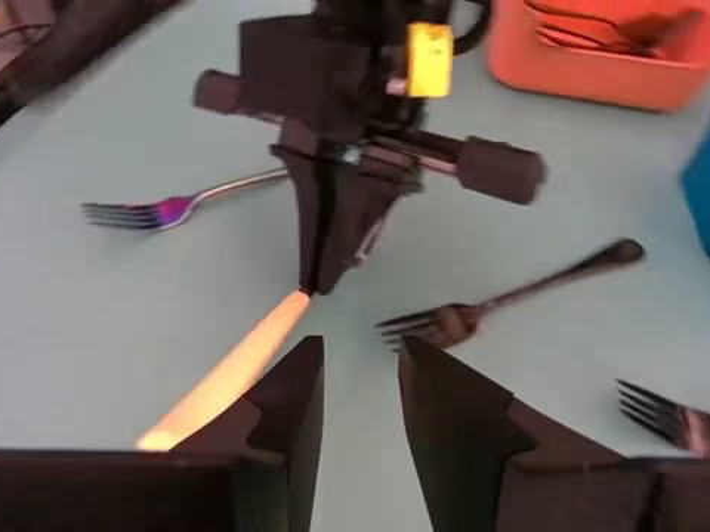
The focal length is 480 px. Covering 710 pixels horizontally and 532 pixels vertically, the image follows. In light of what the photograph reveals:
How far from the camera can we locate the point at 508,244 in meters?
0.336

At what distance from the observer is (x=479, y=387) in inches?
3.13

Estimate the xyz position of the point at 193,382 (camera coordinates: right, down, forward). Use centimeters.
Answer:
(-8.6, 6.2, 24.7)

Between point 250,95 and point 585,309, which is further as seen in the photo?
point 585,309

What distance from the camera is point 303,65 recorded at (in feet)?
0.570

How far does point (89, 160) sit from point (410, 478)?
1.002 feet

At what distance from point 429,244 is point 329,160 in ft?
0.368

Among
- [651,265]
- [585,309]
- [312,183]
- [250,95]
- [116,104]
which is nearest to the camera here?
[250,95]

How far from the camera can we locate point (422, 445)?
8.9cm

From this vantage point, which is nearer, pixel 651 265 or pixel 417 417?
pixel 417 417

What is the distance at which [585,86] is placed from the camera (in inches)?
17.17

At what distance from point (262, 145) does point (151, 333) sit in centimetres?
17.5

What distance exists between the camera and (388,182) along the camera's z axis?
22.4 cm

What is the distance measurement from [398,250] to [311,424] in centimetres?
25.1

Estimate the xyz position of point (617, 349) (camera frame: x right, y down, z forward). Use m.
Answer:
(0.154, 0.049, 0.294)

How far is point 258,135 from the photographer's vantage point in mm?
375

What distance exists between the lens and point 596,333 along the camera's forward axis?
0.299 metres
